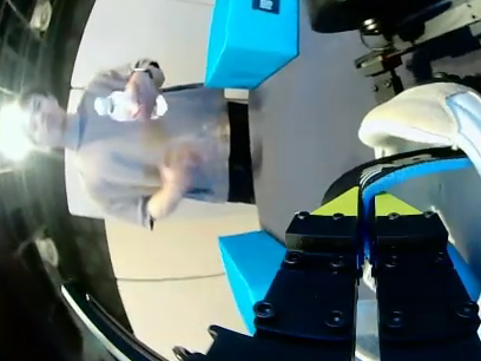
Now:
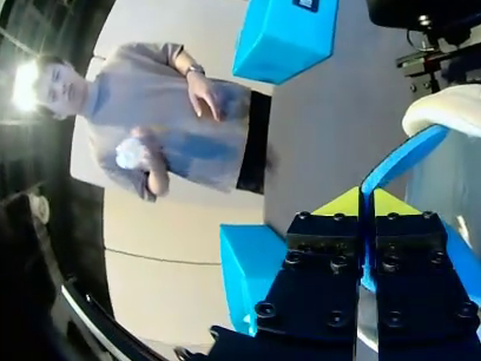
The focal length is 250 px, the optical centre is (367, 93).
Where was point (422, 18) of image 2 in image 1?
[368, 22]
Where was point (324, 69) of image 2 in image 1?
[293, 69]
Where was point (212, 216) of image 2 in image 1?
[210, 232]
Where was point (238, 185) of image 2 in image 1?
[230, 198]
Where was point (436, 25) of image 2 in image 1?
[386, 25]
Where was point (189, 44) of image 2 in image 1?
[161, 58]
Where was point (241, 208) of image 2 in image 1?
[237, 215]
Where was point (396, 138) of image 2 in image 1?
hidden
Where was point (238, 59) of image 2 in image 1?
[209, 69]
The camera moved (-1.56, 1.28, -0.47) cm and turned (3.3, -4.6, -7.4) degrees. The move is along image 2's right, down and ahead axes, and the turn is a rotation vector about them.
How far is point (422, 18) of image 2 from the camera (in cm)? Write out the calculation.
Match in image 1: (368, 22)
Lens distortion: small
Corrected for the turn = (368, 22) rotated by (-3.3, 4.6, 7.4) degrees = (396, 39)
Disparity in x = 396 - 422 = -26 px
Pixels from centre = 396 - 367 = 29 px
Depth = (focal length × move right - pixels from centre × move ahead) / disparity = (250 × (-1.56) - 29 × (-0.47)) / (-26) = (-390 - (-13.63)) / (-26) = -376.37 / (-26) = 14.5 cm
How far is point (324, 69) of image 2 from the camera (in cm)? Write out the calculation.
Match in image 1: (293, 69)
Lens distortion: small
Corrected for the turn = (293, 69) rotated by (-3.3, 4.6, 7.4) degrees = (317, 76)
Disparity in x = 317 - 324 = -7 px, too small to triangulate
Estimated depth ≈ 48.1 cm
